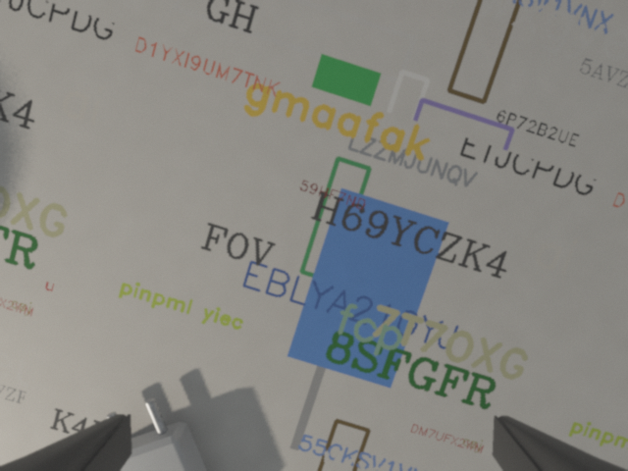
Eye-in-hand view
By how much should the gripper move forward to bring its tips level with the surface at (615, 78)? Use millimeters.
72 mm
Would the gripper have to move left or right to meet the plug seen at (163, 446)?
Left
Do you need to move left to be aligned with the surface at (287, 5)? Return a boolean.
True
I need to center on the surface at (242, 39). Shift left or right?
Left
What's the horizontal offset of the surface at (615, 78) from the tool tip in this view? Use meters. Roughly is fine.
0.13 m right
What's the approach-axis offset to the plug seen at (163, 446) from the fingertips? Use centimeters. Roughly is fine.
6 cm
